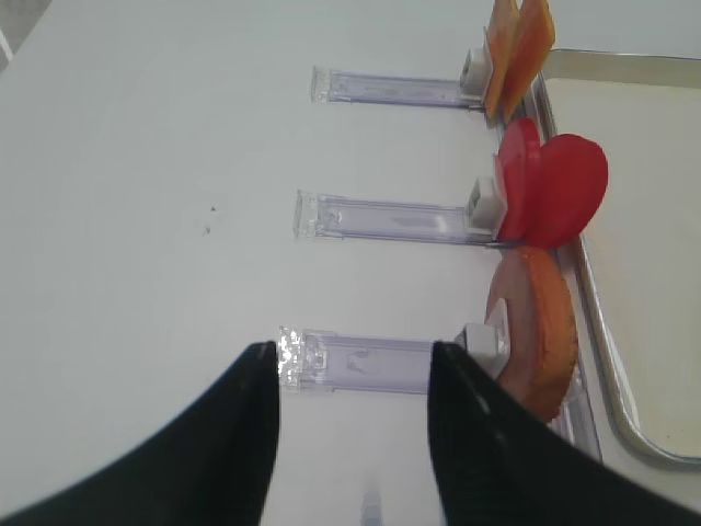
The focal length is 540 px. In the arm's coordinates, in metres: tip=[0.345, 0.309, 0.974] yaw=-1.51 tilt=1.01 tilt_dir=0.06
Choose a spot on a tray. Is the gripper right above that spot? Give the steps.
Tray: pixel (646, 369)
Where the gripper would land: (349, 522)
Error right in the image ≈ 0.186 m
Error up in the image ≈ 0.085 m
Image right, in the arm's axes = (cos(yaw), sin(yaw)) = (cos(-1.51), sin(-1.51)) = (0.061, -0.998)
Image up, in the arm's axes = (-sin(yaw), cos(yaw)) = (0.998, 0.061)
Move = error right × image right + error up × image up = 0.186 × (0.061, -0.998) + 0.085 × (0.998, 0.061) = (0.096, -0.180) m
Target = tip + move = (0.345, 0.309) + (0.096, -0.180) = (0.441, 0.129) m
Distance to move = √(0.096² + (-0.180)²) = 0.204 m
Lined up (within 0.02 m)? 0.204 ≥ 0.02, so no
